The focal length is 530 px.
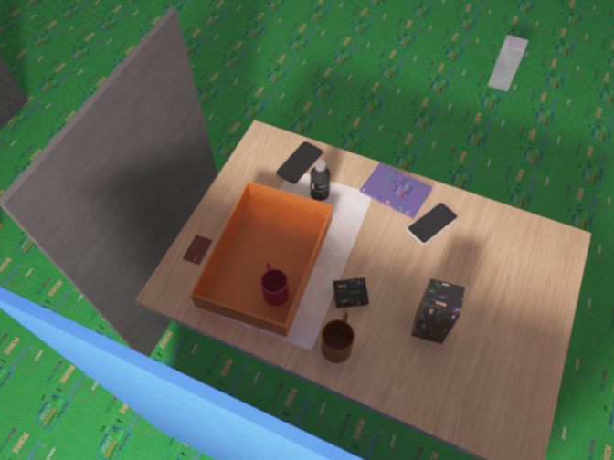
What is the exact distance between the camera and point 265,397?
2.10m

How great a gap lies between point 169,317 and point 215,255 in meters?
0.20

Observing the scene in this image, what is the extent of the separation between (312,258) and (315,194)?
236mm

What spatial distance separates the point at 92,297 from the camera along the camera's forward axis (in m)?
1.63

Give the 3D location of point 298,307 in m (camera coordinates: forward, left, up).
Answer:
(1.402, 0.024, -0.204)

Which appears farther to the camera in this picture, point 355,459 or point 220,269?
point 220,269

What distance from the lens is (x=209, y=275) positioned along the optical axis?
4.695 feet

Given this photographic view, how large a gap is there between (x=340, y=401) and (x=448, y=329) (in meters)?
0.95

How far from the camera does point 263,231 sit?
5.004 feet

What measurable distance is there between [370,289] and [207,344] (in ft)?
3.35

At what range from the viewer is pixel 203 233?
5.023 feet

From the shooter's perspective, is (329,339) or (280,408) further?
(280,408)

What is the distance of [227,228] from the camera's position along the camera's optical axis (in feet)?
4.81

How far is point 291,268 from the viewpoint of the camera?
4.798 ft

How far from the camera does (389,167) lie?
1.63 meters

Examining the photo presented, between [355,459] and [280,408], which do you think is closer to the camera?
[355,459]

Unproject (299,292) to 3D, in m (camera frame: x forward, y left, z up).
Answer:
(1.348, 0.021, -0.159)

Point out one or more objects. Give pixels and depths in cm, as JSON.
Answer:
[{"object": "card", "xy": [197, 249], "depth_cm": 150.2}, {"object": "mug", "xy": [274, 284], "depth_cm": 143.4}, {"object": "phone", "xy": [432, 223], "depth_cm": 153.2}, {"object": "book", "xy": [396, 190], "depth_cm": 158.3}]
